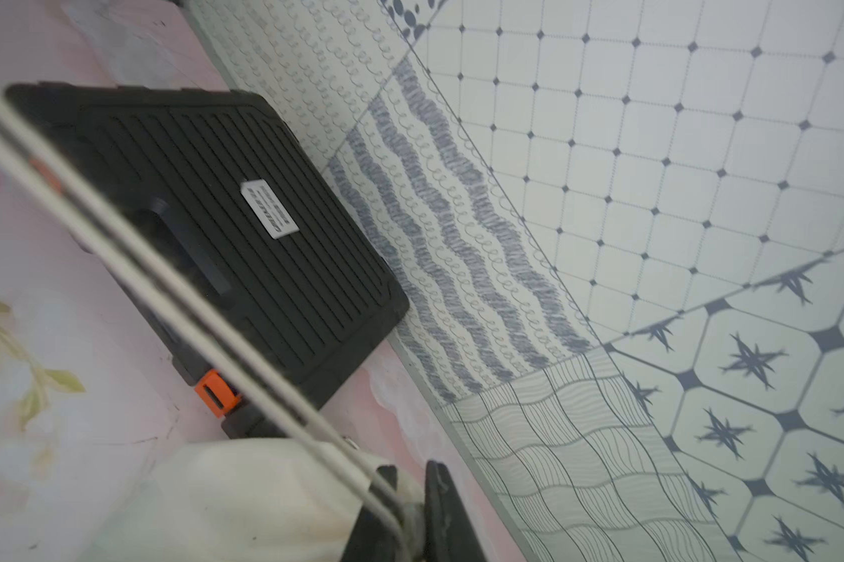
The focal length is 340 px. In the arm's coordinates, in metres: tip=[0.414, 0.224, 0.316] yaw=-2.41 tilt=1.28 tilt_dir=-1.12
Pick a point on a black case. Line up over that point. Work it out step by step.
Black case: pixel (307, 292)
Going straight down, the gripper lands at: (151, 552)
Gap right in the image ≈ 0.038 m
Gap up in the image ≈ 0.221 m
Image right, in the arm's axes = (cos(yaw), sin(yaw)) = (cos(-2.41), sin(-2.41)) = (-0.744, -0.668)
Image up, in the arm's axes = (-sin(yaw), cos(yaw)) = (0.668, -0.744)
Move = gap right × image right + gap up × image up = 0.038 × (-0.744, -0.668) + 0.221 × (0.668, -0.744) = (0.119, -0.190) m
Goal = tip + move = (0.414, 0.224) + (0.119, -0.190) = (0.533, 0.034) m
Length of the move = √(0.119² + (-0.190)²) = 0.224 m
Lined up before the move (within 0.02 m)? 0.224 ≥ 0.02, so no
